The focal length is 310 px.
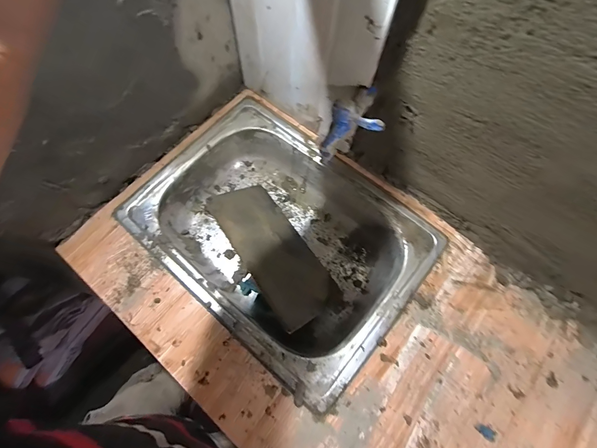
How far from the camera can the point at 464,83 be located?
15.79 inches

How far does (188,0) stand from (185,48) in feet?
0.238

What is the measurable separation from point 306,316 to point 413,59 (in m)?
0.449

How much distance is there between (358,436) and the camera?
0.468 metres

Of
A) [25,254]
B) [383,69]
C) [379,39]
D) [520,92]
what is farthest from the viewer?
[25,254]

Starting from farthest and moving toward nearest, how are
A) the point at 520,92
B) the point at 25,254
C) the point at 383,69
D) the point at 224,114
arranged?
the point at 25,254, the point at 224,114, the point at 383,69, the point at 520,92

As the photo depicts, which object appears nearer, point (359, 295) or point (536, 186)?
point (536, 186)

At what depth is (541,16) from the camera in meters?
0.303

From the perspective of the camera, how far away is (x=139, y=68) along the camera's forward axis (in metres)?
0.484

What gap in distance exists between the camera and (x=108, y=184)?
1.905ft

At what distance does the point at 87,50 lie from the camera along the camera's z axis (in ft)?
1.319

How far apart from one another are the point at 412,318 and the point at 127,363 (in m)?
1.388

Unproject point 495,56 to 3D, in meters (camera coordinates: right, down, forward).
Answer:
(0.219, -0.187, 0.354)

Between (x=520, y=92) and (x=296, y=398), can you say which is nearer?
(x=520, y=92)

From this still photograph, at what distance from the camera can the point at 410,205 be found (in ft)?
2.001

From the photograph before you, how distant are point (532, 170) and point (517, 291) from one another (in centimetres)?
24.4

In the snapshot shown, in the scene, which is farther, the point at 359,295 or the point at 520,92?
the point at 359,295

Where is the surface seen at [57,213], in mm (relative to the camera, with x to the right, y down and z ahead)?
(-428, -19, 528)

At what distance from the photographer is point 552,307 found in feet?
1.779

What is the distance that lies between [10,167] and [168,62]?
0.288 m

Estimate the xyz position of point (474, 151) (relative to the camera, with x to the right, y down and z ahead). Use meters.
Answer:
(0.261, -0.107, 0.469)

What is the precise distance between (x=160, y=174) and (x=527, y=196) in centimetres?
64.4

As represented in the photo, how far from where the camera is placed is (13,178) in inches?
16.76
